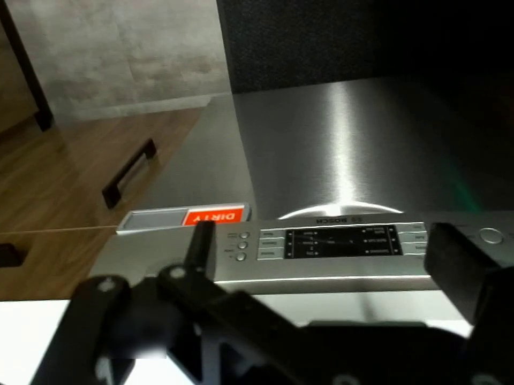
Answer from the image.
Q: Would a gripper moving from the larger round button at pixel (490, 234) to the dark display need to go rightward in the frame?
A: no
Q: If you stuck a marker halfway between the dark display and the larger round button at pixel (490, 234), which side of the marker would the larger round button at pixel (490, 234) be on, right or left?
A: right
